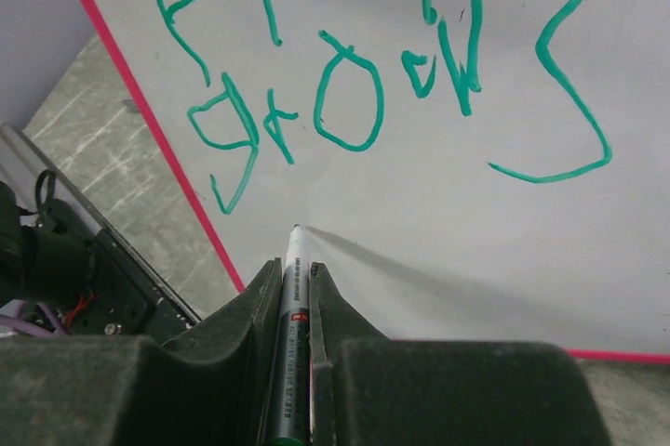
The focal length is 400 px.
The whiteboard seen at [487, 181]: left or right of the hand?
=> right
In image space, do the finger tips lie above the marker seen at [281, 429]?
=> yes
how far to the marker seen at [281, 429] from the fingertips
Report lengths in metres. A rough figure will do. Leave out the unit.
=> 0.08
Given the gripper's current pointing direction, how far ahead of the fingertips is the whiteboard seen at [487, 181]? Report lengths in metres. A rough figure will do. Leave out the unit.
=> 0.03
